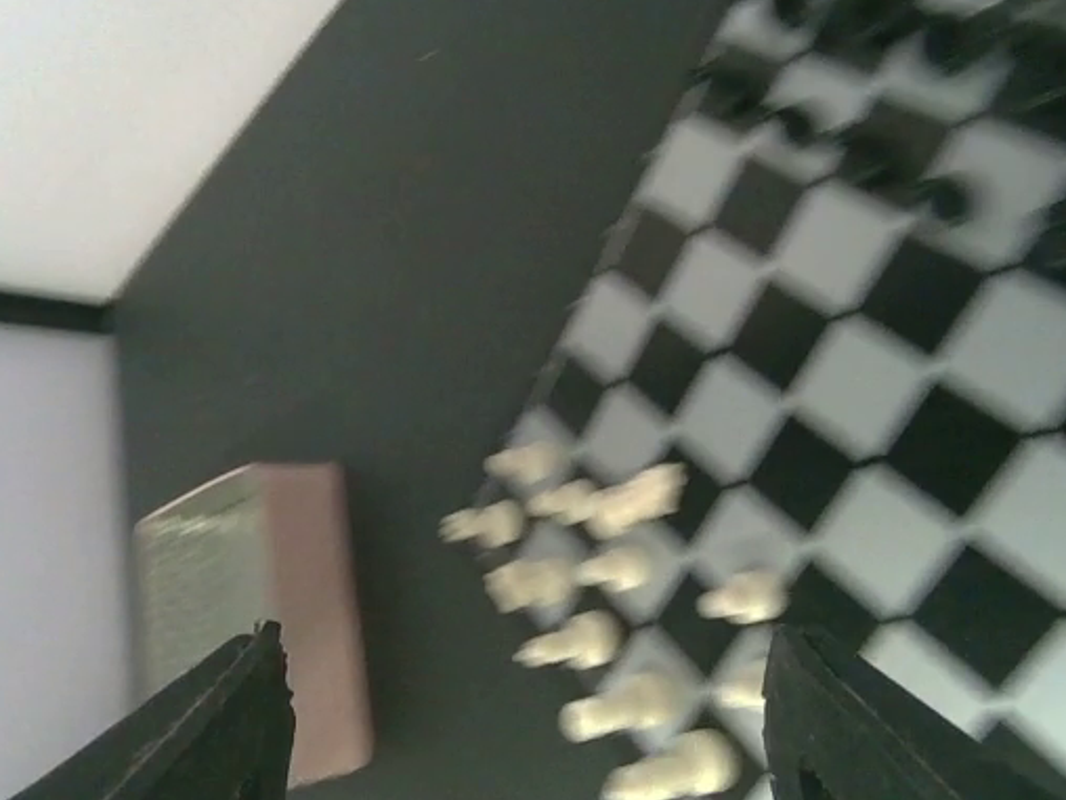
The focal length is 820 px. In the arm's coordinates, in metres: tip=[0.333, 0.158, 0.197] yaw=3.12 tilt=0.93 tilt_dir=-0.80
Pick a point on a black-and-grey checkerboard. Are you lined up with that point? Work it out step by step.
Black-and-grey checkerboard: pixel (920, 414)
Where the gripper would land, going straight down: (975, 584)
Gap right in the image ≈ -0.011 m
Gap up in the image ≈ 0.046 m
Image right, in the arm's axes = (cos(yaw), sin(yaw)) = (cos(3.12), sin(3.12)) = (-1.000, 0.022)
Image up, in the arm's axes = (-sin(yaw), cos(yaw)) = (-0.022, -1.000)
Move = gap right × image right + gap up × image up = -0.011 × (-1.000, 0.022) + 0.046 × (-0.022, -1.000) = (0.010, -0.046) m
New position = tip + move = (0.333, 0.158) + (0.010, -0.046) = (0.343, 0.112) m
Distance to move = √(0.010² + (-0.046)²) = 0.047 m
Lined up (within 0.02 m)? 0.047 ≥ 0.02, so no
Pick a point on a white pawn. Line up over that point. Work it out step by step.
White pawn: pixel (584, 641)
Where the gripper would land, going straight down: (975, 584)
Gap right in the image ≈ -0.130 m
Gap up in the image ≈ -0.028 m
Image right, in the arm's axes = (cos(yaw), sin(yaw)) = (cos(3.12), sin(3.12)) = (-1.000, 0.022)
Image up, in the arm's axes = (-sin(yaw), cos(yaw)) = (-0.022, -1.000)
Move = gap right × image right + gap up × image up = -0.130 × (-1.000, 0.022) + (-0.028) × (-0.022, -1.000) = (0.131, 0.025) m
New position = tip + move = (0.333, 0.158) + (0.131, 0.025) = (0.464, 0.183) m
Distance to move = √(0.131² + 0.025²) = 0.133 m
Lined up to begin with (within 0.02 m)? 0.133 ≥ 0.02, so no
